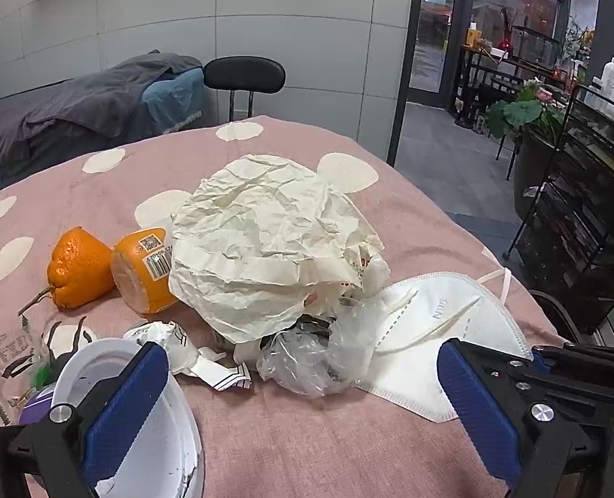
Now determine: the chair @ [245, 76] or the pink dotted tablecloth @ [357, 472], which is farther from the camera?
chair

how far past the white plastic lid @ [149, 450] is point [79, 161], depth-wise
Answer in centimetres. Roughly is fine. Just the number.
27

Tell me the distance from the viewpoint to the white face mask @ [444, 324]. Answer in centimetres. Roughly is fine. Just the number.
20

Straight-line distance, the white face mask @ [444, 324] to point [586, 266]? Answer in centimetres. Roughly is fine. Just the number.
107

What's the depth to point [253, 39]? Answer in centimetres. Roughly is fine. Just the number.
110

